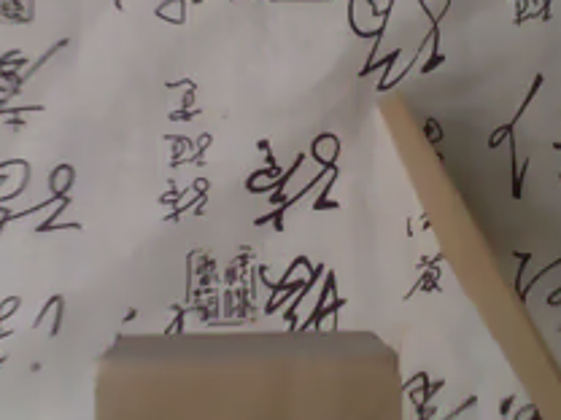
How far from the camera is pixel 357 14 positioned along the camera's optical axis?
0.48 meters

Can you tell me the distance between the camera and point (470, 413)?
1.599 feet

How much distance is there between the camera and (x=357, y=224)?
1.595ft

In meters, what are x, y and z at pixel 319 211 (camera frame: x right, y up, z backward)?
(0.016, 0.000, -0.485)

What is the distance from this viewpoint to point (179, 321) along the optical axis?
0.48m

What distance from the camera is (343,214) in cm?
48.6

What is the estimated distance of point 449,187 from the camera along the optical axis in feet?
1.42

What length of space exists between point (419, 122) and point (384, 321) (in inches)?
3.17

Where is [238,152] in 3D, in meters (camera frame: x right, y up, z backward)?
(-0.017, 0.023, -0.482)

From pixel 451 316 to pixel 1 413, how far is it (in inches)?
7.09

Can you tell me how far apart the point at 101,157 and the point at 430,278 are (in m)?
0.14

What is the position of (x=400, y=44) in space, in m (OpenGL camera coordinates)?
(0.048, 0.066, -0.485)

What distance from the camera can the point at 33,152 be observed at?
480 mm

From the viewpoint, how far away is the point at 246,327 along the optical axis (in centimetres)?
48.5

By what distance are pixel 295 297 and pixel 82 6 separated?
0.471 feet

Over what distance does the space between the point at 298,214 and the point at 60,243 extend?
0.309 ft

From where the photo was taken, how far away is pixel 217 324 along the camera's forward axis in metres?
0.48

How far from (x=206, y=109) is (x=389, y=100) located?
7.3 centimetres
